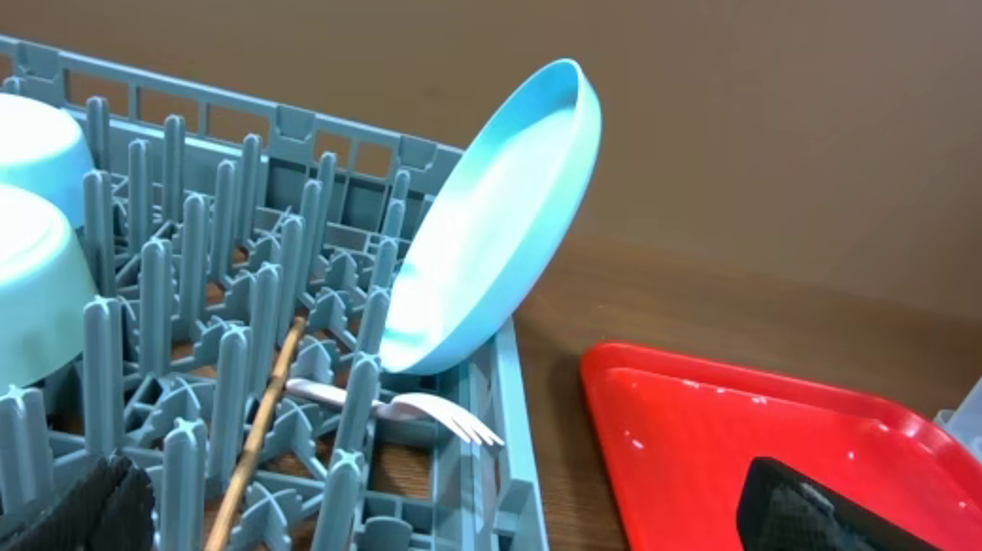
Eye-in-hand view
Quick check: fingertips to the light blue bowl at column 507, row 204, along the approach axis, how far?
A. 25.8 centimeters B. 12.8 centimeters C. 6.3 centimeters
A
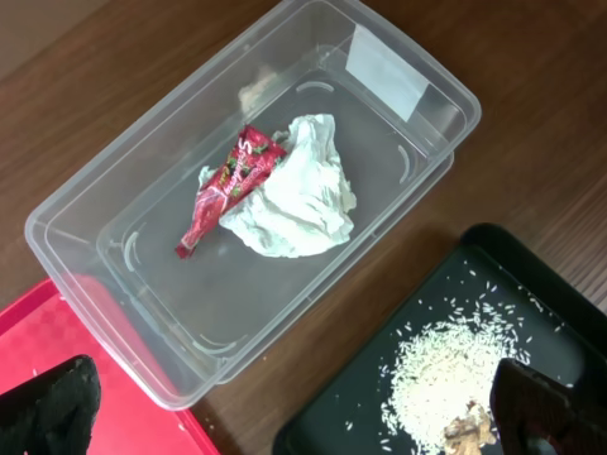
Quick check: fingertips to the red wrapper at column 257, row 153, along the approach axis, how far?
A. 30.1 centimeters B. 15.0 centimeters C. 60.5 centimeters D. 7.5 centimeters
A
